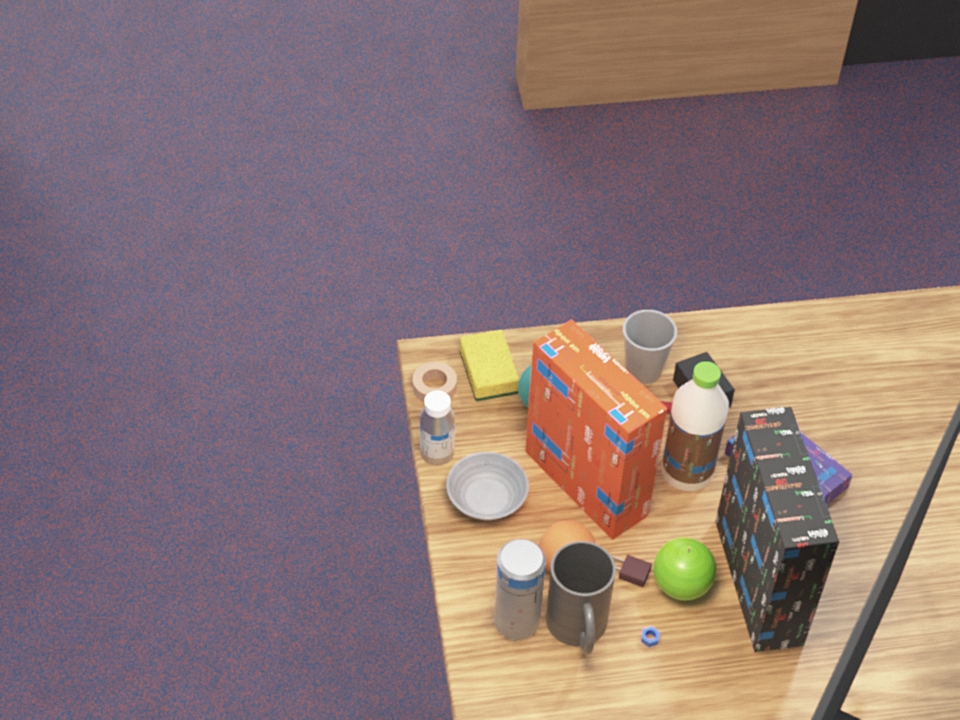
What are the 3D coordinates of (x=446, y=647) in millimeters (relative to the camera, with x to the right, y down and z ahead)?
(-38, 325, 1843)

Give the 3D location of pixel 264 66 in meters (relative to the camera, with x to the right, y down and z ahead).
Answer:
(-0.518, -0.705, 3.918)

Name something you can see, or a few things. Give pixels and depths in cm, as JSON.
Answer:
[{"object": "plug", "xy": [633, 570], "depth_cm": 189.6}, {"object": "bowl", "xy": [487, 485], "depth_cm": 198.5}]

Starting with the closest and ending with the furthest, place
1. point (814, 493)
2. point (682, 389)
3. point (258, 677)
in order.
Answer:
point (814, 493)
point (682, 389)
point (258, 677)

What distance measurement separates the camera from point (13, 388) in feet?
10.707

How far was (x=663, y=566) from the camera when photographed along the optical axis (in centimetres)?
185.6

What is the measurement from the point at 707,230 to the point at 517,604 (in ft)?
6.375

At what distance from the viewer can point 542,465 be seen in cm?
200.0

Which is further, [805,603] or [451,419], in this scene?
[451,419]

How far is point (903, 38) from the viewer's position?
3924 mm

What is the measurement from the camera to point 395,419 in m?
3.234

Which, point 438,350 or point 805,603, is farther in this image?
point 438,350

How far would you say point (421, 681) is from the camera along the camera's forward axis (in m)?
2.860

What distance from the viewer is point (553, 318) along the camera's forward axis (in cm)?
341.6

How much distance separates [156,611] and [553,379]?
4.381 feet

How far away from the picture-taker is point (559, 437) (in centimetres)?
192.5

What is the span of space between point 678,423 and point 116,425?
1.609 m

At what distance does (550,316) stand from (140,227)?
92.2 centimetres
